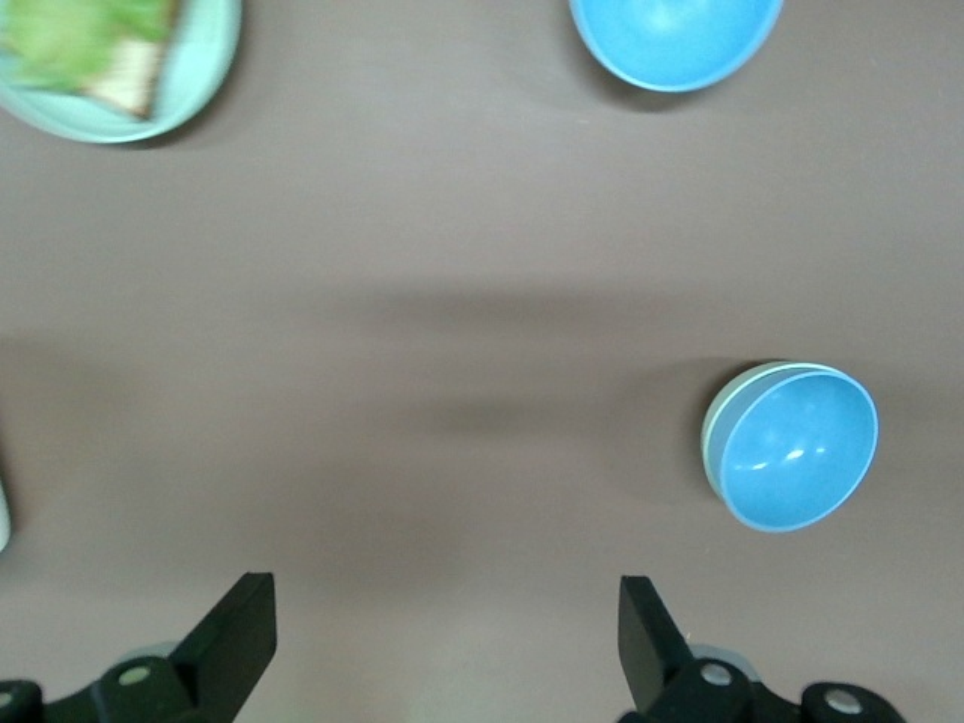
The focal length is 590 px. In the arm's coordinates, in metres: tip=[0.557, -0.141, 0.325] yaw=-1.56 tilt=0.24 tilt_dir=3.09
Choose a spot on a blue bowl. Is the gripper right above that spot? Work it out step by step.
Blue bowl: at (674, 45)
Where the gripper would land: (479, 312)
Offset right in the image ≈ 0.143 m
Offset up in the image ≈ 0.192 m
Image right, in the arm's axes = (cos(yaw), sin(yaw)) = (cos(-1.56), sin(-1.56)) = (0.011, -1.000)
Image up, in the arm's axes = (-sin(yaw), cos(yaw)) = (1.000, 0.011)
Move = offset right × image right + offset up × image up = 0.143 × (0.011, -1.000) + 0.192 × (1.000, 0.011) = (0.194, -0.141) m
Goal = tip + move = (0.557, -0.141) + (0.194, -0.141) = (0.751, -0.282) m
Length of the move = √(0.194² + (-0.141)²) = 0.240 m
Lined up (within 0.02 m)? 0.240 ≥ 0.02, so no
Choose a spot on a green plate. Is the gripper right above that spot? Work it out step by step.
Green plate: at (199, 59)
Where the gripper would land: (479, 312)
Offset right in the image ≈ -0.198 m
Offset up in the image ≈ 0.191 m
Image right, in the arm's axes = (cos(yaw), sin(yaw)) = (cos(-1.56), sin(-1.56)) = (0.011, -1.000)
Image up, in the arm's axes = (-sin(yaw), cos(yaw)) = (1.000, 0.011)
Move = offset right × image right + offset up × image up = -0.198 × (0.011, -1.000) + 0.191 × (1.000, 0.011) = (0.189, 0.200) m
Goal = tip + move = (0.557, -0.141) + (0.189, 0.200) = (0.746, 0.059) m
Length of the move = √(0.189² + 0.200²) = 0.275 m
Lined up (within 0.02 m)? 0.275 ≥ 0.02, so no
